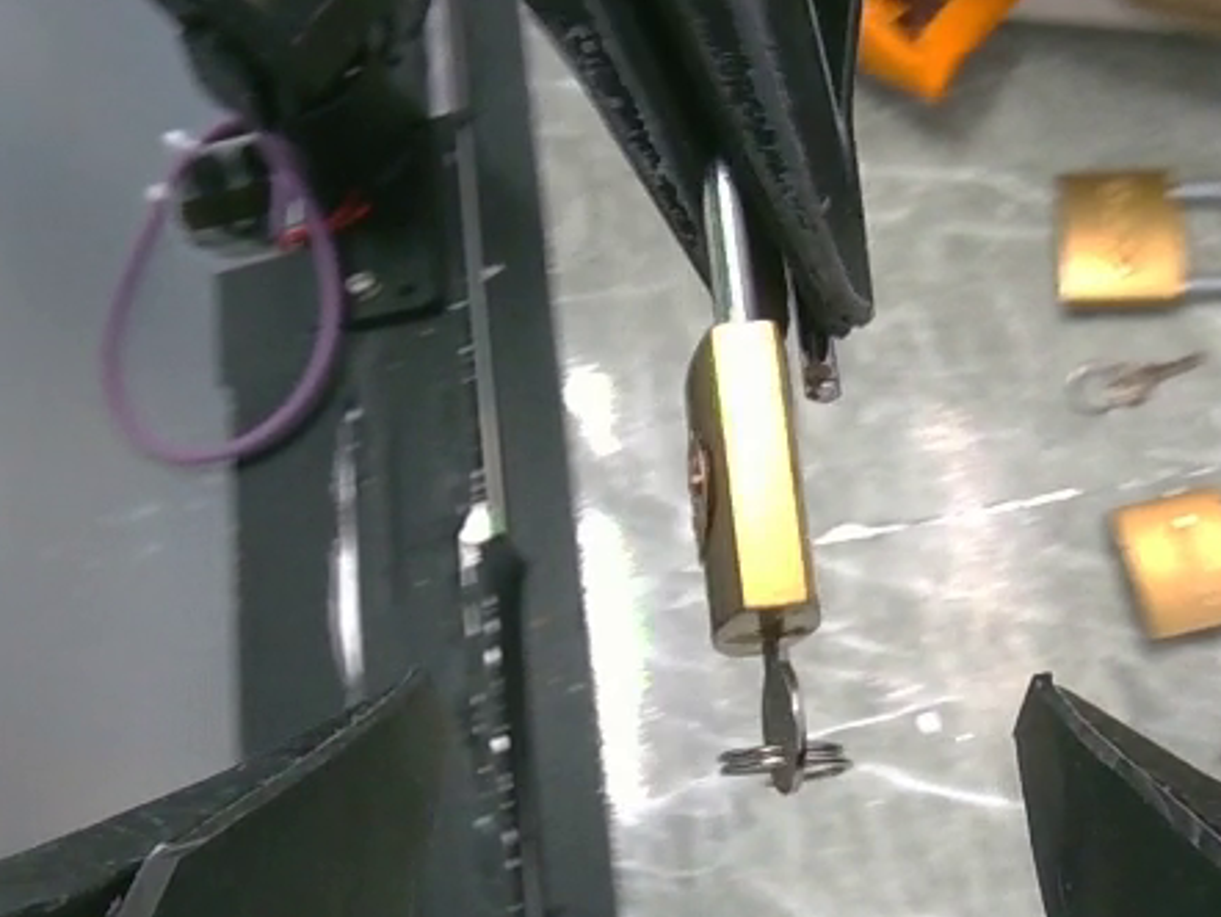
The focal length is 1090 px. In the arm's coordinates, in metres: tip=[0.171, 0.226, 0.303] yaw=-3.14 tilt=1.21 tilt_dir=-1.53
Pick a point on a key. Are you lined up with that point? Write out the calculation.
Key: pixel (780, 722)
Going straight down, the gripper lands at: (724, 711)
Offset right in the image ≈ 0.010 m
Offset up in the image ≈ -0.008 m
Image right, in the arm's axes = (cos(yaw), sin(yaw)) = (cos(-3.14), sin(-3.14)) = (-1.000, -0.002)
Image up, in the arm's axes = (-sin(yaw), cos(yaw)) = (0.002, -1.000)
Move = offset right * image right + offset up * image up = 0.010 * (-1.000, -0.002) + (-0.008) * (0.002, -1.000) = (-0.010, 0.008) m
Target = tip + move = (0.171, 0.226) + (-0.010, 0.008) = (0.161, 0.234) m
Distance to move = sqrt((-0.010)^2 + 0.008^2) = 0.013 m
Lined up (within 0.02 m)? 0.013 < 0.02, so yes
